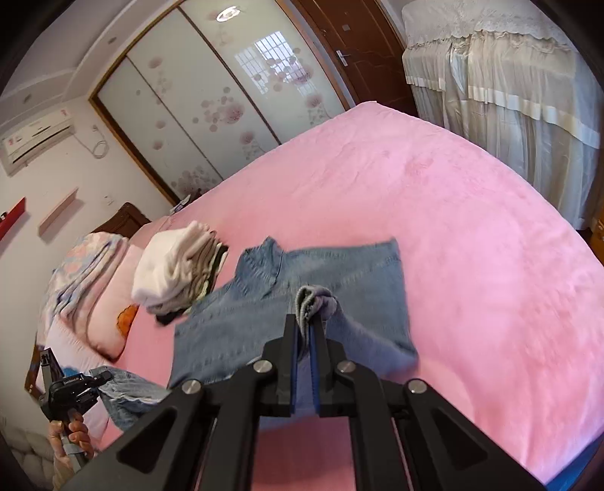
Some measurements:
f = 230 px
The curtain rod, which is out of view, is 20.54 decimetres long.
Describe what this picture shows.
A black gripper holds part of a blue denim garment laid out on a bed in a bedroom, while a hand at the left holds another gripper by the garment's other end.

Which has more distance from the camera: pixel column 222, row 209 or pixel column 168, row 345? Answer in a sentence.
That's pixel column 222, row 209.

Now determine: the bed at column 453, row 246 or the point at column 234, row 325, which is farther from the camera? Tell me briefly.
Probably the point at column 234, row 325.

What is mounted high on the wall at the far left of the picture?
It is a white air conditioner.

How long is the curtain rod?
20.54 decimetres.

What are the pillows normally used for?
Resting the head on while sleeping.

